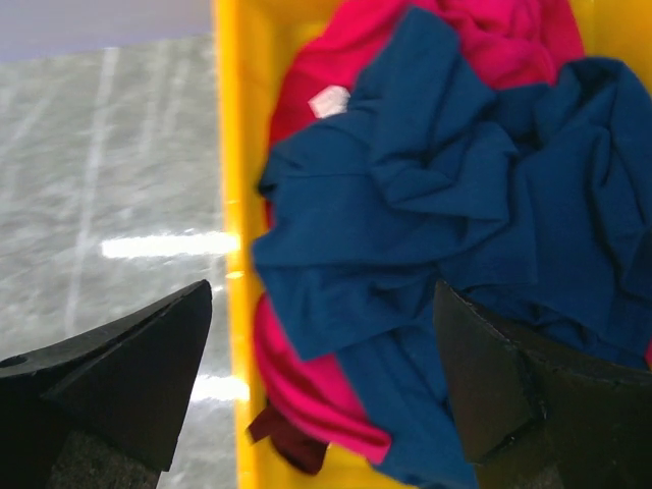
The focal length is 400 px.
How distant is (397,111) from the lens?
0.200 m

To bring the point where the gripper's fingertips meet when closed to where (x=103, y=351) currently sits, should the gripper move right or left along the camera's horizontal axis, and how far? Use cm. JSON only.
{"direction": "left", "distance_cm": 4.3}

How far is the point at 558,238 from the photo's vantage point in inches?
7.57

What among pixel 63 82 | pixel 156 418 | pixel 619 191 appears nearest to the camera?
pixel 156 418

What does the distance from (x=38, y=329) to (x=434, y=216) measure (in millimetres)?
338

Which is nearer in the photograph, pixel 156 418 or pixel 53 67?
pixel 156 418

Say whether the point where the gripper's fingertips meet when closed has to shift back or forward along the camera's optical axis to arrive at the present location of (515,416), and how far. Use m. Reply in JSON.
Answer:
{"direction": "back", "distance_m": 0.070}

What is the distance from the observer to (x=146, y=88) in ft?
1.013

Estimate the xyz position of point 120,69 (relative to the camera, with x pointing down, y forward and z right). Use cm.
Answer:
(-13.6, 31.1, -16.8)

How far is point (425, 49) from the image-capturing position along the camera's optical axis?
201 mm

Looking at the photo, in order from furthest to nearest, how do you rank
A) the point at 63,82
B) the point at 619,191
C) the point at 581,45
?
the point at 63,82 → the point at 581,45 → the point at 619,191

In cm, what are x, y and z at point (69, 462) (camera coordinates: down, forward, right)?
(4.0, 7.3, -4.9)

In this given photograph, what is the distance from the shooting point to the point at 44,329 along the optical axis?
0.332 meters

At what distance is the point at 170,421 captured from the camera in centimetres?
11.4

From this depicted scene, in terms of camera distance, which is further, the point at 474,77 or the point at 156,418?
the point at 474,77

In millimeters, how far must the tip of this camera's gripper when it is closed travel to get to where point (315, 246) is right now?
65

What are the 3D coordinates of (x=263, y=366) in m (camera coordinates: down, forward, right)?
(0.073, 0.236, -0.042)

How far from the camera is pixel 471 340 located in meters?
0.107

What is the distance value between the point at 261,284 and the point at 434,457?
0.139 meters

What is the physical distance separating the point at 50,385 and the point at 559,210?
205mm

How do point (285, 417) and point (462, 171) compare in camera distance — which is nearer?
point (462, 171)

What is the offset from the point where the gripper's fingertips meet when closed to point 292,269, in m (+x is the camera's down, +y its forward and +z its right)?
(-0.003, 0.075, -0.018)

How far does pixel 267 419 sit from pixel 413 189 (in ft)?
0.528

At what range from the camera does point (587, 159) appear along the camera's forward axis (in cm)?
19.2

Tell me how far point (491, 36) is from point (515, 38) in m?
0.012

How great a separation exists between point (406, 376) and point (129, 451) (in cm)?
15.7

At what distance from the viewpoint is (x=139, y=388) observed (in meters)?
0.095
